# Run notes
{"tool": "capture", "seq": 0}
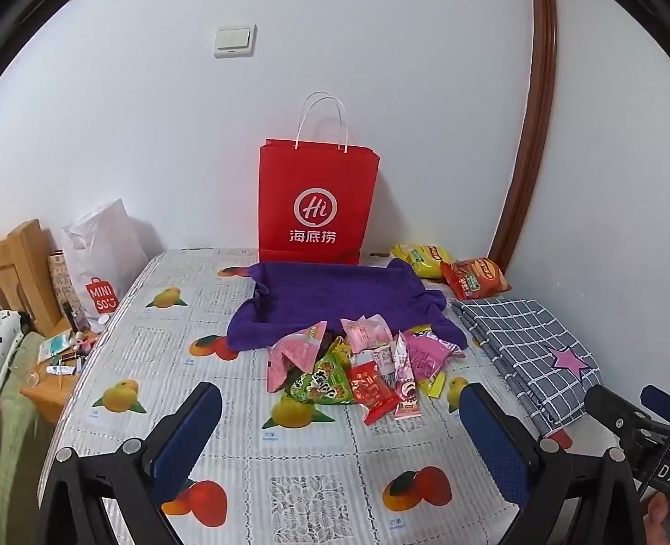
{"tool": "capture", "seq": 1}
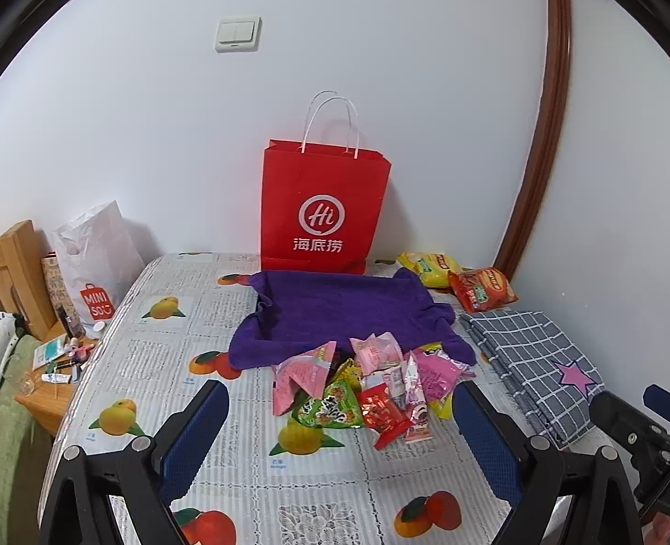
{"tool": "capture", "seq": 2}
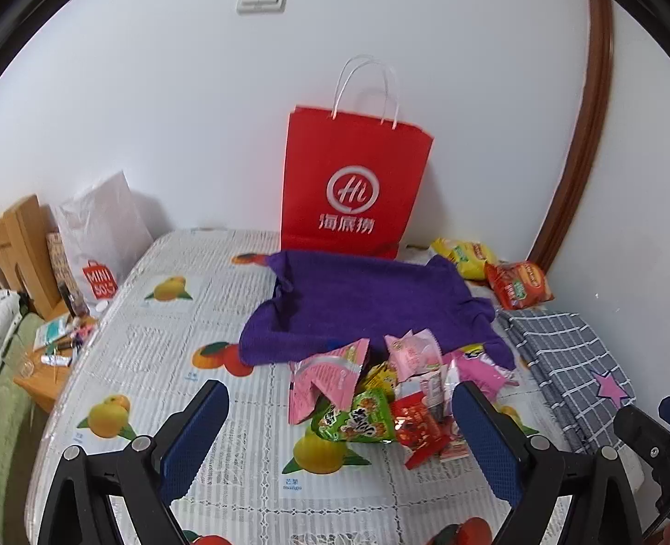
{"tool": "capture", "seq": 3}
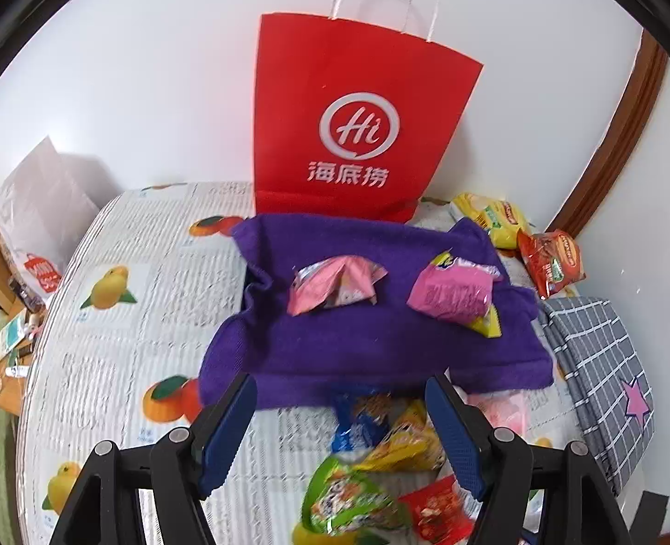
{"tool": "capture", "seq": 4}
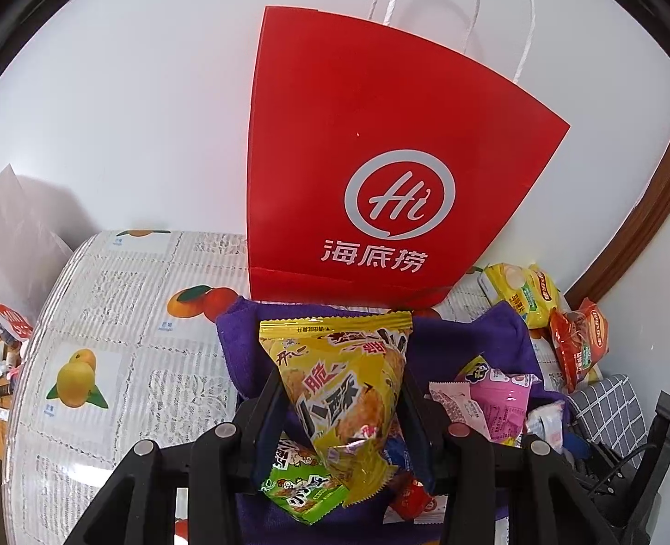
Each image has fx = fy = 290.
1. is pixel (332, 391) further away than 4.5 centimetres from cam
yes
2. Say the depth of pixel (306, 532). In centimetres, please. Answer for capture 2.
16.6
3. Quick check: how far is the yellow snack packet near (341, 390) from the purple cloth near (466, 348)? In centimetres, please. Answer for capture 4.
25.1
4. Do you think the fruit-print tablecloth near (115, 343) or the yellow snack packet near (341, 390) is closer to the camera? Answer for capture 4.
yellow snack packet
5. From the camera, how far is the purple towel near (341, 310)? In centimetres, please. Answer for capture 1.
52.0
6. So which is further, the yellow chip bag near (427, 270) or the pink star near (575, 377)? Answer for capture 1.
yellow chip bag
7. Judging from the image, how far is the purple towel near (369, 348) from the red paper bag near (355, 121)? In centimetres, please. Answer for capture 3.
23.5
